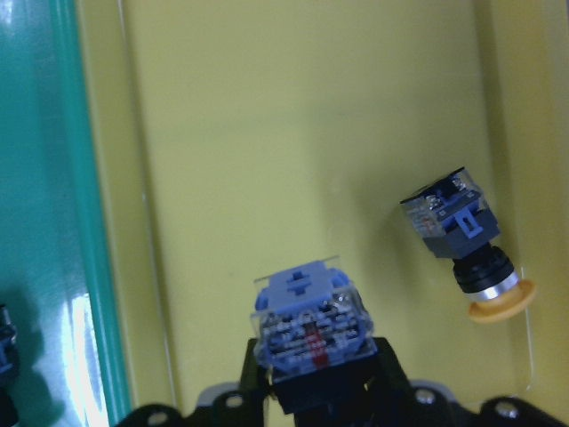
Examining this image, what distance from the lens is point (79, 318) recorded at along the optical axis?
0.225 meters

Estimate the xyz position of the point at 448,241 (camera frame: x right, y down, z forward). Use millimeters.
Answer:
(83, 14, 213)

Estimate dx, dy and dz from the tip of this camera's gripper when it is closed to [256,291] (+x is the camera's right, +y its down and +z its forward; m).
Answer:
(-0.029, -0.013, 0.077)

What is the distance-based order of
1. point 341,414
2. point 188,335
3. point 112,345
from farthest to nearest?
point 188,335, point 112,345, point 341,414

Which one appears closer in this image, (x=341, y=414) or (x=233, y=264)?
(x=341, y=414)

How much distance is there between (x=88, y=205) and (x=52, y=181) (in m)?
0.044

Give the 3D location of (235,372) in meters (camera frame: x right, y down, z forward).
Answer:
(-0.029, 0.091, 0.237)

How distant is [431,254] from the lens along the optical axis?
24.6cm

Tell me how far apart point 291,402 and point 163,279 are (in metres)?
0.141

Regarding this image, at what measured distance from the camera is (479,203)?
21.5cm

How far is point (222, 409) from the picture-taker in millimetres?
105

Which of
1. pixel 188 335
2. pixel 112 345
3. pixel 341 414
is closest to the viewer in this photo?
pixel 341 414

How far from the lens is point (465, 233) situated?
0.696ft

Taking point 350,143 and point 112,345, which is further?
point 350,143

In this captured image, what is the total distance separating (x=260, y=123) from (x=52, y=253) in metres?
0.135

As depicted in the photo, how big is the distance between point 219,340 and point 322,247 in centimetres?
7.9

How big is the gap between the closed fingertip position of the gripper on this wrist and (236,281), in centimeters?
8.8

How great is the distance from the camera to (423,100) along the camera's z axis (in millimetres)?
243

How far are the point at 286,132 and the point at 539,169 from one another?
14.4 centimetres

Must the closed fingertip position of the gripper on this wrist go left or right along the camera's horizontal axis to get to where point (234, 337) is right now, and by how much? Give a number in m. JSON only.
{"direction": "left", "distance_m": 0.042}

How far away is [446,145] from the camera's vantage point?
24.5 cm

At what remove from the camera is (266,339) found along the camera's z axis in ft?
0.422

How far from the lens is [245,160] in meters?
0.236

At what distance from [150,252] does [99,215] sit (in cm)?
3.9

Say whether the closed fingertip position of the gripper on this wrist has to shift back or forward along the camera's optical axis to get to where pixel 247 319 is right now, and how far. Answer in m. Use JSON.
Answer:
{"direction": "forward", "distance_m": 0.077}

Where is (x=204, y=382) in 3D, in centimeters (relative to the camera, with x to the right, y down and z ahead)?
(-4.6, 9.6, 23.6)

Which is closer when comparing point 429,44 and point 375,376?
point 375,376
